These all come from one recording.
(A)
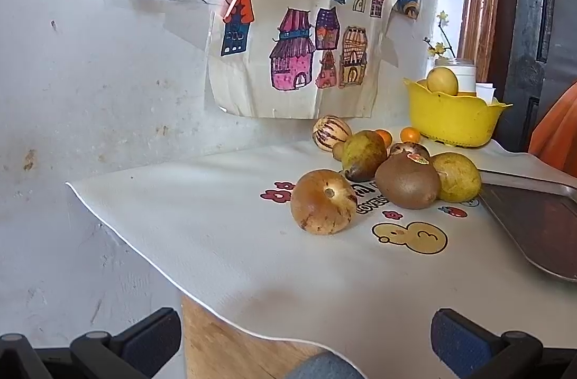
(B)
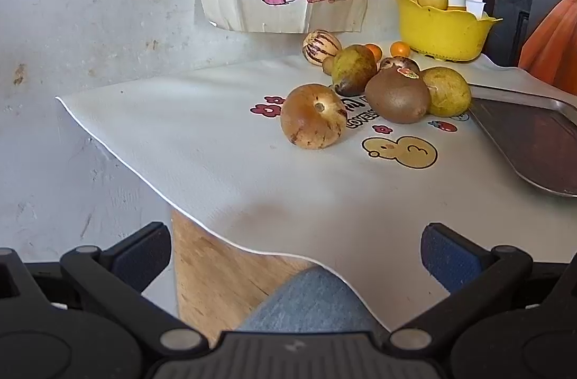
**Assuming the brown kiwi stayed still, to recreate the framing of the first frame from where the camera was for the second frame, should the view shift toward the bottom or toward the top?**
toward the top

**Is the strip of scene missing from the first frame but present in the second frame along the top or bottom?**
bottom

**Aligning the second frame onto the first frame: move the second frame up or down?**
down

